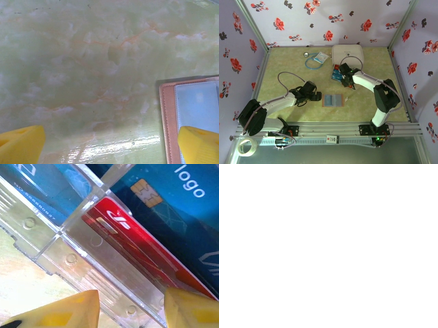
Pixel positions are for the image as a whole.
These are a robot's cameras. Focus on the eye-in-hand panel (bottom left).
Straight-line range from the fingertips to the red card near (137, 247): 26 mm.
